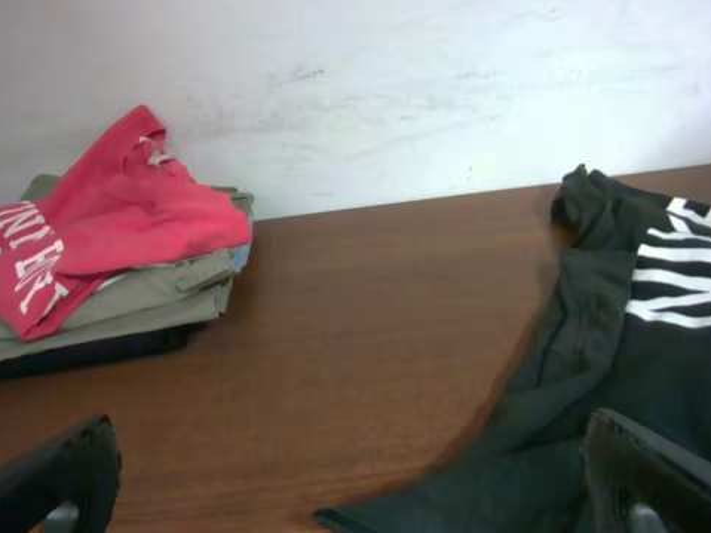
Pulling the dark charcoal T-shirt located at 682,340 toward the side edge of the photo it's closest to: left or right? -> Right
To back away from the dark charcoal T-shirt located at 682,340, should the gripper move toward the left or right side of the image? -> Left
